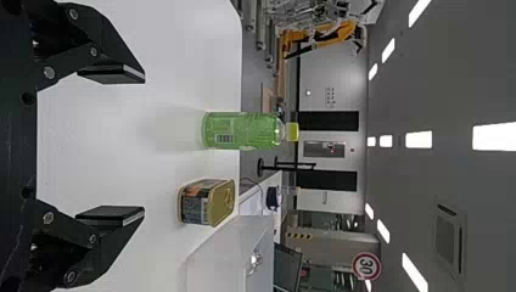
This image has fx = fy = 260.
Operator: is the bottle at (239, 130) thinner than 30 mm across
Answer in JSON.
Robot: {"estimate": false}
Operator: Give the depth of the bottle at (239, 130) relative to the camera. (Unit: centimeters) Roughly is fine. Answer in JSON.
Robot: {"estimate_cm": 41}
